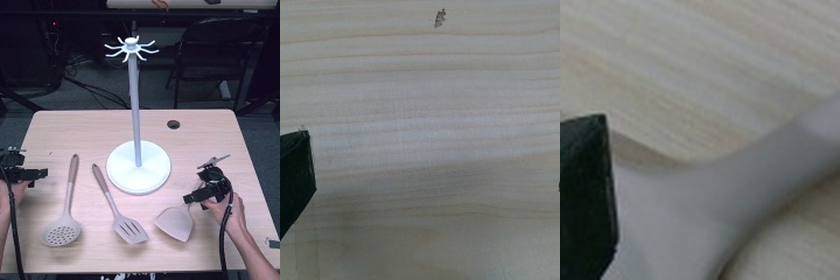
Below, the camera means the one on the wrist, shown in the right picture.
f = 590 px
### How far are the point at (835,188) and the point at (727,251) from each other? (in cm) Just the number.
2.9

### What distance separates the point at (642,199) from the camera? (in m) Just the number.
0.145

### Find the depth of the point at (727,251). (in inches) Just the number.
5.4

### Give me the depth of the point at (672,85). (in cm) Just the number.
14.3

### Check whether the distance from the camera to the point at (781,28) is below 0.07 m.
No.

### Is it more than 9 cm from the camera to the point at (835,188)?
Yes.

